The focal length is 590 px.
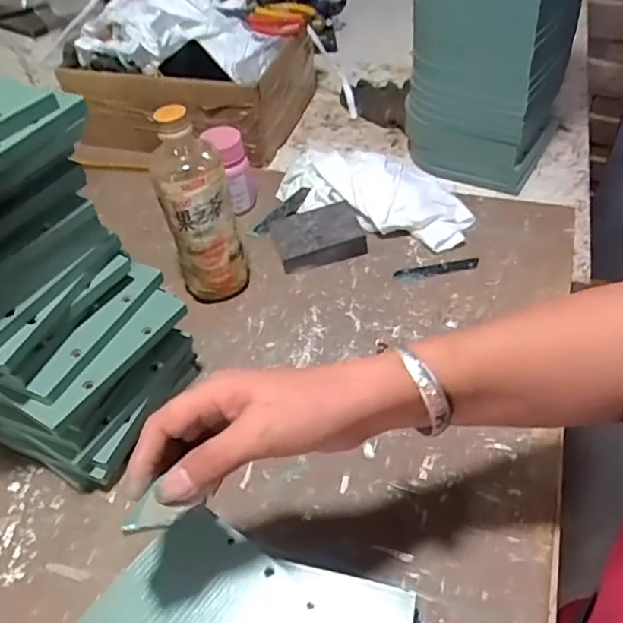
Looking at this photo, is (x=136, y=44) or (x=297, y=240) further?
(x=136, y=44)

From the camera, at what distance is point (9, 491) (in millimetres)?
506

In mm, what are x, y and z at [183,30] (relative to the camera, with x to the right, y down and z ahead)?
(-202, -443, 926)

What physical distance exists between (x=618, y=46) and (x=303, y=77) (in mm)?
763

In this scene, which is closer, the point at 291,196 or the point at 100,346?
the point at 100,346

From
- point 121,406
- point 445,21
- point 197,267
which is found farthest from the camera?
point 445,21

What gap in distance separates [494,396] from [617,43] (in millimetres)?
1252

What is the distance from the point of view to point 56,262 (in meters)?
0.452

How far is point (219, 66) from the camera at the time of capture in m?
0.905

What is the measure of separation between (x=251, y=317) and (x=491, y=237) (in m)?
0.292

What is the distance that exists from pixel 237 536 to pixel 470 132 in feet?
1.874

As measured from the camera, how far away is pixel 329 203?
729 millimetres

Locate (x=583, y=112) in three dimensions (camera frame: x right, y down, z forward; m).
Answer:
(0.406, -0.296, 0.874)

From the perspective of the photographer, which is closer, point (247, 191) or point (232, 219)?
point (232, 219)

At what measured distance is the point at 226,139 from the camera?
2.384ft

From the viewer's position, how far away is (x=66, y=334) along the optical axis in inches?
18.48

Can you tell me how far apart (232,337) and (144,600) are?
299mm

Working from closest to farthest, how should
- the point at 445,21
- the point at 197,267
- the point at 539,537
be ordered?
the point at 539,537 < the point at 197,267 < the point at 445,21

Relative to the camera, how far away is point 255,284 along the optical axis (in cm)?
65.5

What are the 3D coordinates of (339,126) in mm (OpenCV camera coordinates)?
(46, -299, 949)

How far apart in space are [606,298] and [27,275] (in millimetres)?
395

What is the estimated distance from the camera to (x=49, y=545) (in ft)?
1.543

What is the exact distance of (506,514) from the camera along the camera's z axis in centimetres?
45.8
